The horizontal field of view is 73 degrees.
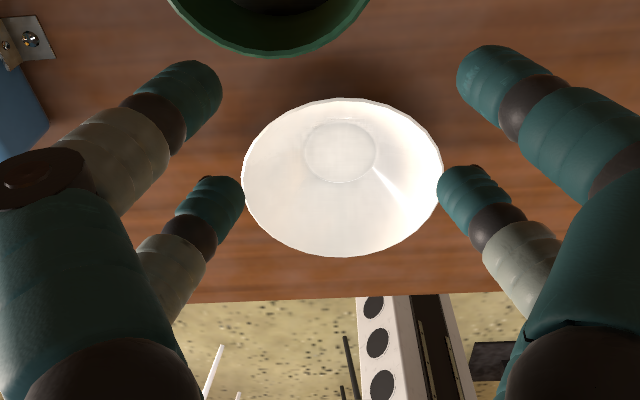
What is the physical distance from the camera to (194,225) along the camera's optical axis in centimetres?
11.9

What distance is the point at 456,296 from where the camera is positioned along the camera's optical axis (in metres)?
1.928

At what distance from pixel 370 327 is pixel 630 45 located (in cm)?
67.1

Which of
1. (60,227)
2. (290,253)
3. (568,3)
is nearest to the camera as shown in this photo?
(60,227)

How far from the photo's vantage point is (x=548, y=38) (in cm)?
27.7

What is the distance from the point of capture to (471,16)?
0.881 feet

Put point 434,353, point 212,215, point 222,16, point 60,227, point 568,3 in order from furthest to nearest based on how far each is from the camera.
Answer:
point 434,353 → point 568,3 → point 222,16 → point 212,215 → point 60,227

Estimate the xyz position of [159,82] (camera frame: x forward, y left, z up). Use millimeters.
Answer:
(101, 37, 27)

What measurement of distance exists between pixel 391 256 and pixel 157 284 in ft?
1.069

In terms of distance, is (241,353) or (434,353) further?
(241,353)

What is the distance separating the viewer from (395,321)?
0.800 meters

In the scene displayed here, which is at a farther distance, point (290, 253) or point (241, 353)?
point (241, 353)

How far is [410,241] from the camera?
1.302ft

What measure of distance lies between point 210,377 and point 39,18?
6.675 feet

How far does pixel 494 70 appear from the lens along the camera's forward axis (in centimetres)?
10.0

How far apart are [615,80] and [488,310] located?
1.886 meters

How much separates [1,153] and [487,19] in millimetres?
312

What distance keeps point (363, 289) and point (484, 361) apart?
211.9cm

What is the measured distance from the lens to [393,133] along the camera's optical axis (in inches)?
10.95

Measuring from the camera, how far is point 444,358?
82.8 cm

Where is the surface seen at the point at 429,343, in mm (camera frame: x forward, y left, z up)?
(824, -208, -272)

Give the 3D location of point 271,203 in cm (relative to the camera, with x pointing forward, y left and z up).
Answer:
(30.3, 3.4, -0.2)

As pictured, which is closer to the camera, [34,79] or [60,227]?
[60,227]
